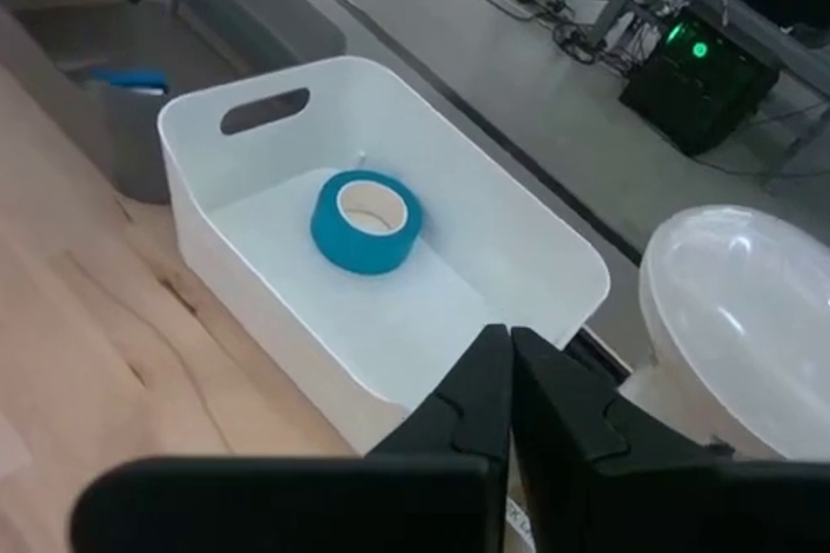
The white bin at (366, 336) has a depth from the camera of 29.4 cm.
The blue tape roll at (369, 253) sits 30.6 cm from the camera.
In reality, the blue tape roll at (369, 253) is 5.9 cm wide.
